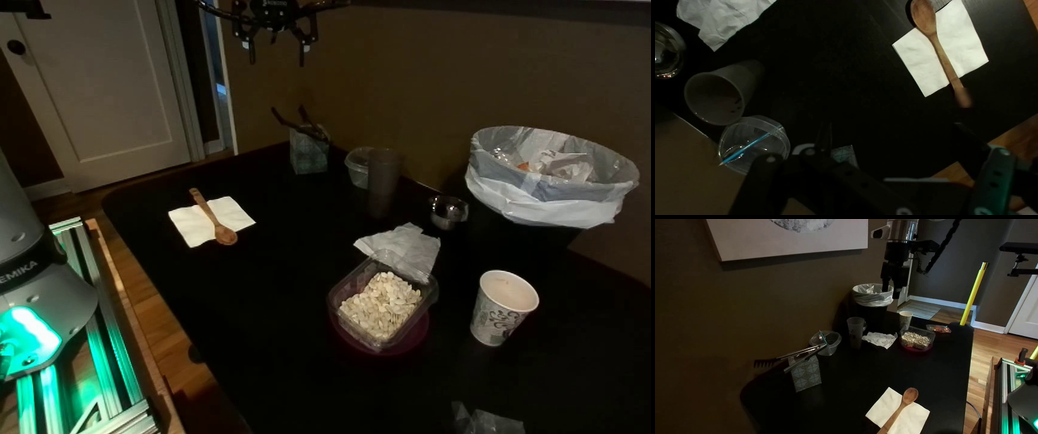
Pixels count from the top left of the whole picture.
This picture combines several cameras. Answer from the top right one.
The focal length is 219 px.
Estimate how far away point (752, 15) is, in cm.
48.0
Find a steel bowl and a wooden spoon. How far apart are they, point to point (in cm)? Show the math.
Steel bowl: at (669, 50), depth ~ 48.3 cm
Wooden spoon: at (943, 58), depth ~ 52.0 cm
Offset in the image plane ~ 62.1 cm
Depth offset = 52.0 - 48.3 = 3.7 cm
Distance = sqrt(offset in the image plane**2 + depth offset**2) = sqrt(62.1**2 + 3.7**2) = 62.2 cm
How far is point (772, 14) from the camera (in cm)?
48.1
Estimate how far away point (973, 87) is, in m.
0.56
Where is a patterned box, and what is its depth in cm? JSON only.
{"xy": [843, 155], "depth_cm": 63.0}
